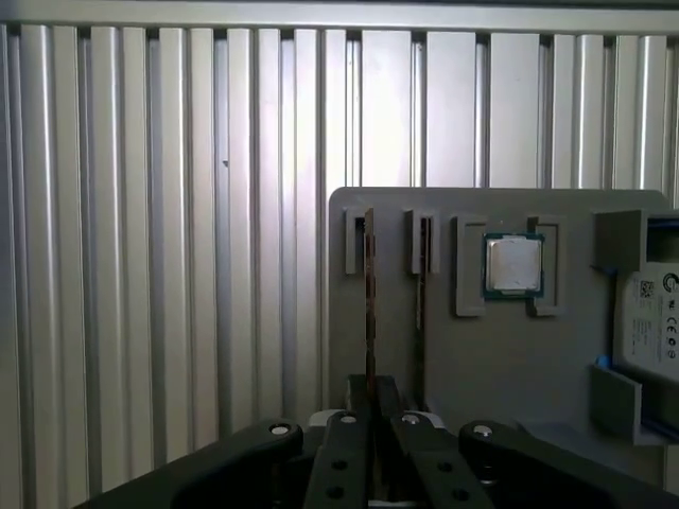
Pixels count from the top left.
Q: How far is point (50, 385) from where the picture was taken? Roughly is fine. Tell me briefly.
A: 250 millimeters from the camera.
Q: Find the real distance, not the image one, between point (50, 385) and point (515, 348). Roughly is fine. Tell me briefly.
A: Straight line: 282 millimeters.
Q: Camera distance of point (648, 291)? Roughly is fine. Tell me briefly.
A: About 223 millimeters.
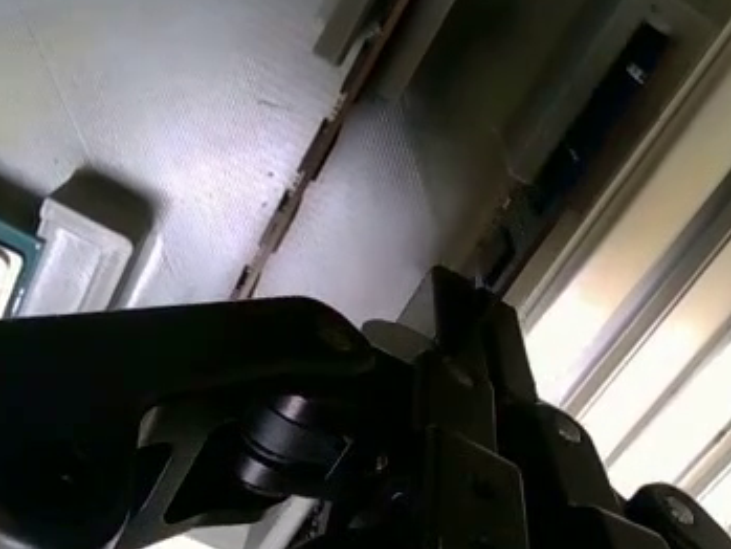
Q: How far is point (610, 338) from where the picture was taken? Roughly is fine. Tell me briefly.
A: 177 millimeters from the camera.
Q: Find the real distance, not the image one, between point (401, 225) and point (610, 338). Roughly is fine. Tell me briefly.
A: Straight line: 53 millimeters.
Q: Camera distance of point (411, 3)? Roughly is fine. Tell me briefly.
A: About 128 millimeters.
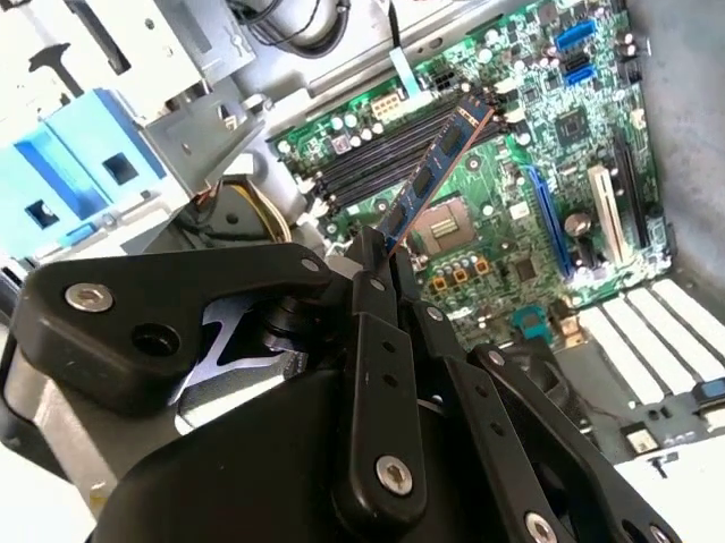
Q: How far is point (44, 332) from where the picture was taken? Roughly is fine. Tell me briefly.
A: 62 millimeters from the camera.
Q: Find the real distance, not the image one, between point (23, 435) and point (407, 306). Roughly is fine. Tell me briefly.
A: Straight line: 88 millimeters.
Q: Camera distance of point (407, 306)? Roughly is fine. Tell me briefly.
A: About 125 millimeters.
